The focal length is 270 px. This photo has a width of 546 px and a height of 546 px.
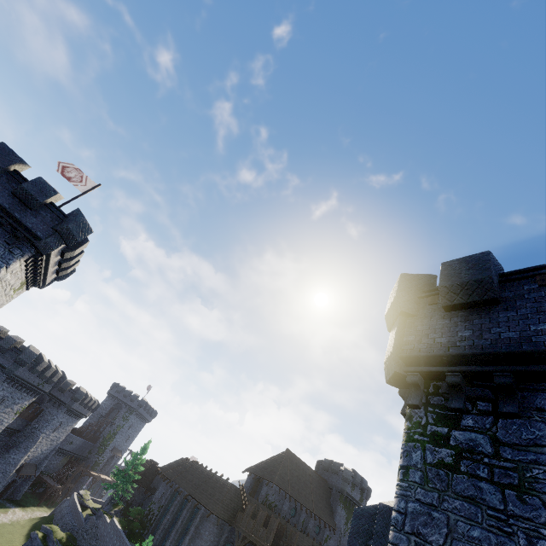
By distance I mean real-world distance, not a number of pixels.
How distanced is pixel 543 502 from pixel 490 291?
178 inches

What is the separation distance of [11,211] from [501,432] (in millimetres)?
23686

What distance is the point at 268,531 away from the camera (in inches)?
1051

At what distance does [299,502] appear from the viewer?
39656mm

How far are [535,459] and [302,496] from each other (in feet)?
154

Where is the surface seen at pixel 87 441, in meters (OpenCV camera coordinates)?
(-42.42, 38.52, 62.41)

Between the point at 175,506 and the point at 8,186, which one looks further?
the point at 175,506

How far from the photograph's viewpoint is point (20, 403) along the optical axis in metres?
36.5

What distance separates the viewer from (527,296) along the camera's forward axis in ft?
22.8

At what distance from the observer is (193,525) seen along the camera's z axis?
30438 mm

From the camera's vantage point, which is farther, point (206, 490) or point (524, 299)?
point (206, 490)

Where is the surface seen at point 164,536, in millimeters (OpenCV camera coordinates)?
(-12837, 31061, 32219)

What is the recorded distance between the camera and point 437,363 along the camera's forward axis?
24.0 feet

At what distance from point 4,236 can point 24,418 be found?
4329 cm

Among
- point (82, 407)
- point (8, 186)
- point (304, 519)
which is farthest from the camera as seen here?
point (82, 407)

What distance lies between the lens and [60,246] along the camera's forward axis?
1750 centimetres

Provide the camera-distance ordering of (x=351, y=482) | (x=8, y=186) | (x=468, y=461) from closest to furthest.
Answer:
(x=468, y=461) < (x=8, y=186) < (x=351, y=482)

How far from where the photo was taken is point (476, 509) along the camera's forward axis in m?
5.11

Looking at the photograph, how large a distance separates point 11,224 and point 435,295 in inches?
870

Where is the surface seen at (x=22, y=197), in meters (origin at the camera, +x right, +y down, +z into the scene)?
(-14.96, -4.51, 16.31)

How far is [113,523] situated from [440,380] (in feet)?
145

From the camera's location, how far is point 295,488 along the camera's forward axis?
4084 cm
